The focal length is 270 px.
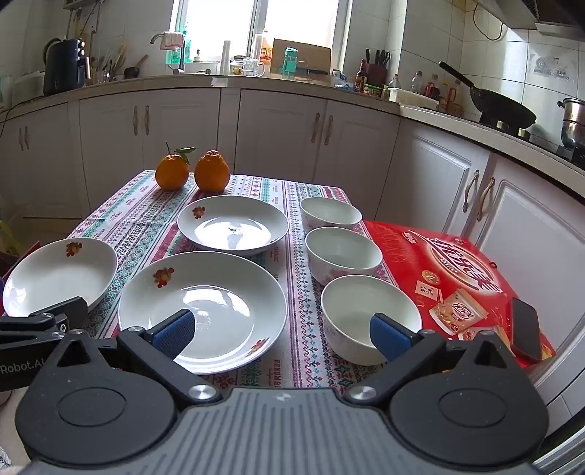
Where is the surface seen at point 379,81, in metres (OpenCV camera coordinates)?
(0.567, -1.006, 1.316)

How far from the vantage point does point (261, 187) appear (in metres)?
0.66

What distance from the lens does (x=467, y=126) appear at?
63.5cm

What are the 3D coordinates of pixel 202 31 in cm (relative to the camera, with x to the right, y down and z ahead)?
(-50.8, -137.8, 123.6)

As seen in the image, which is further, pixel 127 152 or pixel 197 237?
pixel 127 152

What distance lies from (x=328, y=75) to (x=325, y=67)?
5.9 centimetres

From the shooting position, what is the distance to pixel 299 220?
531 mm

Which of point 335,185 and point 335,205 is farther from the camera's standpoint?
point 335,185

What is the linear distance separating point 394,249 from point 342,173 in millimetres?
846

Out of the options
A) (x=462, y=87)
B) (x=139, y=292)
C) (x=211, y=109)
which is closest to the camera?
(x=139, y=292)

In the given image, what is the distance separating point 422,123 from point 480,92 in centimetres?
30.7

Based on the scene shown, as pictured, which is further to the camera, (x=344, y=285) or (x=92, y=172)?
(x=92, y=172)

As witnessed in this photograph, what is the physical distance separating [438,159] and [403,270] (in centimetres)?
66.2

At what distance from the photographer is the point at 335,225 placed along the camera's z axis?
419mm

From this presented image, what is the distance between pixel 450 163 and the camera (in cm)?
78.4

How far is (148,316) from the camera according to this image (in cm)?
27.1

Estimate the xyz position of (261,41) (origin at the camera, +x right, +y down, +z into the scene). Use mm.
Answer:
(-130, -1216, 1230)

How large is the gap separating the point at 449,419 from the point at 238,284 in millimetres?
304

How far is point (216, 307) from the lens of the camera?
30.5 centimetres

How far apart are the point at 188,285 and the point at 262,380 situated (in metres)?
0.15

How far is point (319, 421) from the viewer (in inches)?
1.88

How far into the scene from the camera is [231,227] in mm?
463

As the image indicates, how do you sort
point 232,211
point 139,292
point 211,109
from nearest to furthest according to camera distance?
point 139,292, point 232,211, point 211,109
